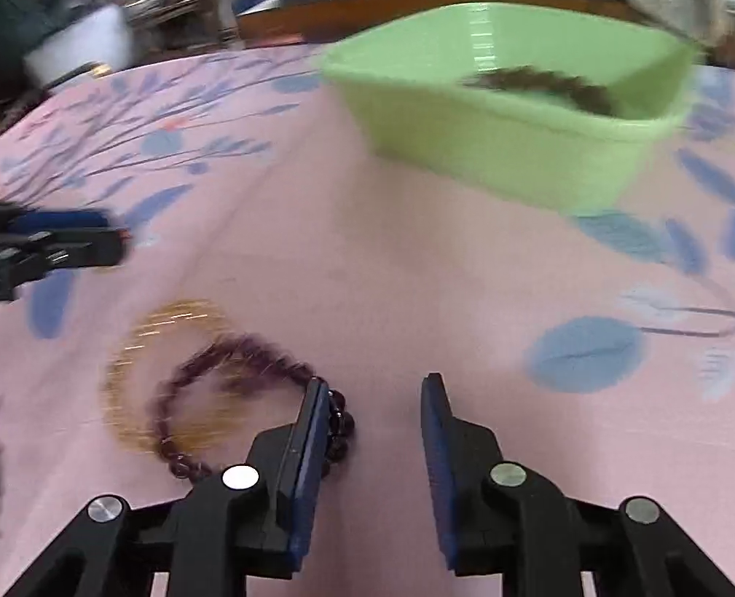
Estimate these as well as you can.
(1) what is distance of the surface at (600,152) to the camera
In metres, please. Return JSON.
Solution: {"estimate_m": 0.131}
(2) When you look at this picture and think about how far things are from the camera, which would you say is nearer, the surface at (450,340) or the surface at (682,198)? Return JSON.
Solution: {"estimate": "surface at (450,340)"}
(3) How much more distant than the surface at (730,489) is the surface at (139,22) in metres? Return JSON.
Solution: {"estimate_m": 1.338}
(4) What is the distance between the surface at (139,22) and the surface at (682,198), measured point to point in metres? Return JSON.
Solution: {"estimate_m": 2.000}
